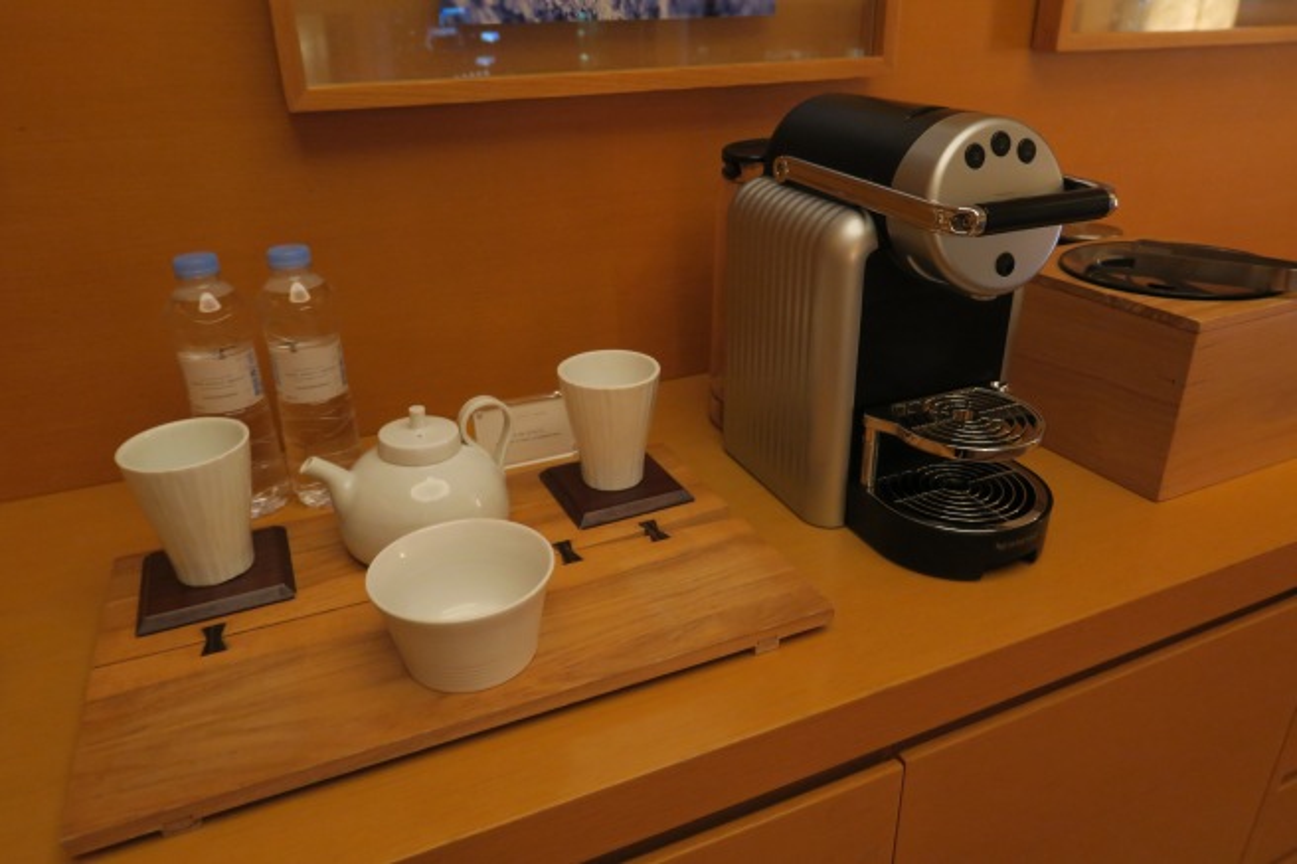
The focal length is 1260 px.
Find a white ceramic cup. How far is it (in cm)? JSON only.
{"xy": [463, 600], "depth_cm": 77.3}
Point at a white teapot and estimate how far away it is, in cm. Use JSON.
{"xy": [418, 479], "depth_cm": 80.3}
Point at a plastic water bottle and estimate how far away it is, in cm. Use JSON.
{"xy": [226, 366], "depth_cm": 86.7}
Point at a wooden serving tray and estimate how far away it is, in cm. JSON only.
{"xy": [364, 687], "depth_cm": 72.1}
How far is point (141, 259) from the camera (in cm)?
93.0
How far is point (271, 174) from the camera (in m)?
0.944
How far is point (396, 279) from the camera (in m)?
1.013
